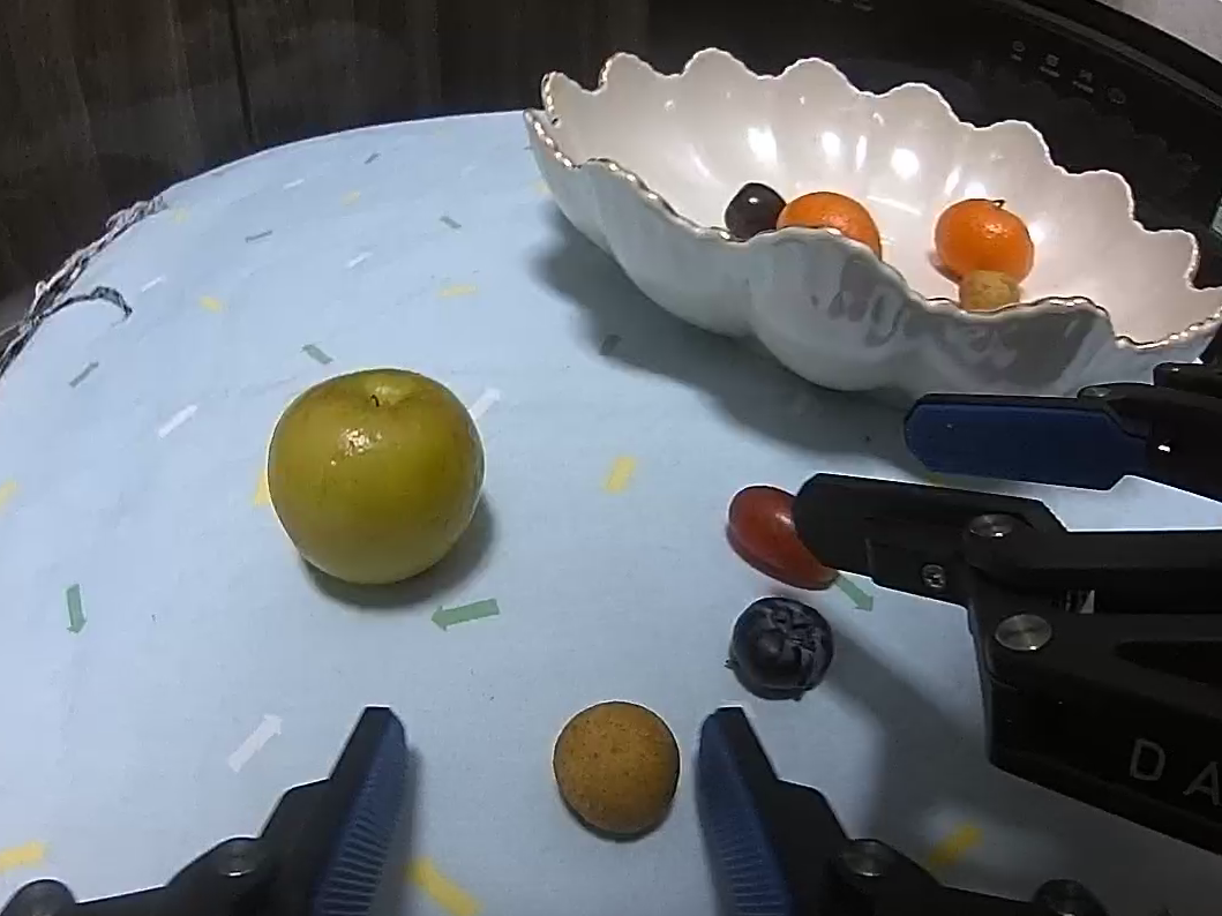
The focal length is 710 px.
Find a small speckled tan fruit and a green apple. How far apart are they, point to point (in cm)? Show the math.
Small speckled tan fruit: at (614, 755), depth ≈ 11.4 cm
Green apple: at (376, 458), depth ≈ 13.4 cm
Offset across the image ≈ 6.8 cm
Depth offset = 13.4 - 11.4 = 2.0 cm
Distance = √(offset across the image² + depth offset²) = √(6.8² + 2.0²) = 7.1 cm
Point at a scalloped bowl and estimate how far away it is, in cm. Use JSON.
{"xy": [646, 156], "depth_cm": 28.6}
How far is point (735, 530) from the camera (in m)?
0.164
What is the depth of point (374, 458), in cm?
13.4
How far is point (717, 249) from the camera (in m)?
0.163
